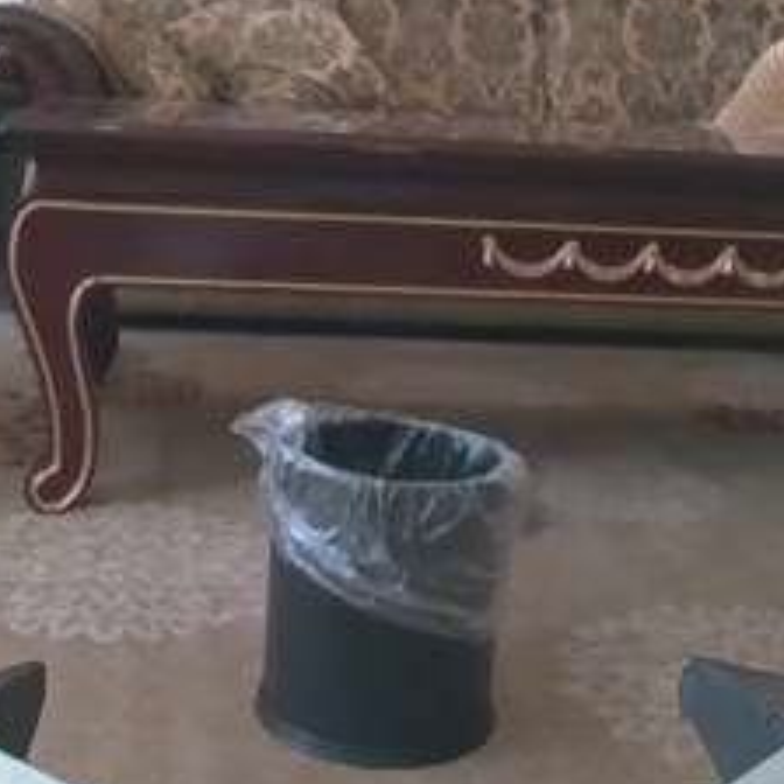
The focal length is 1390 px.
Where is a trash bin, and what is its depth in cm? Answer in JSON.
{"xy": [386, 509], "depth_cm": 115.0}
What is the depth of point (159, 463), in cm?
206.6
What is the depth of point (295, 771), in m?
1.205
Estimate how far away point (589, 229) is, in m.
1.810
